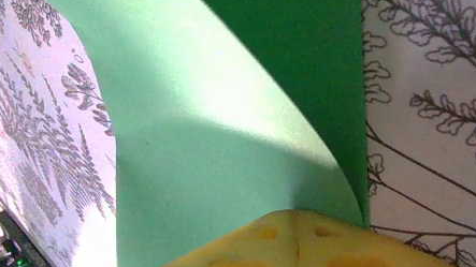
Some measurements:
Question: How far ahead, along the approach direction, is the green paper at <219, 151> from the gripper fingers (cm)? Reply in plain English.
Answer: Ignoring sideways offset, the green paper at <219, 151> is ahead of the fingertips along the gripper's axis by 1.4cm.

Question: Should the end effector go left or right so it's aligned with the green paper at <219, 151>? Reply in plain English.
Answer: The green paper at <219, 151> is positioned to the gripper's left.

